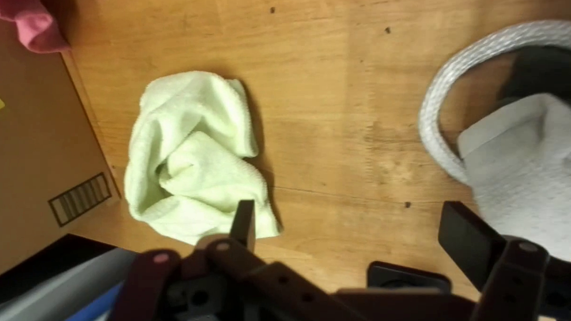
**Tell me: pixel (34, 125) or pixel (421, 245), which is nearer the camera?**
pixel (421, 245)

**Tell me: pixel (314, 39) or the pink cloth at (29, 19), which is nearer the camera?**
pixel (314, 39)

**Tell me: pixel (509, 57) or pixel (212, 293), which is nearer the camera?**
pixel (212, 293)

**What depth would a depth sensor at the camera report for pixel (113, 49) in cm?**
37.4

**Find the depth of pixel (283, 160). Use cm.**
33.9

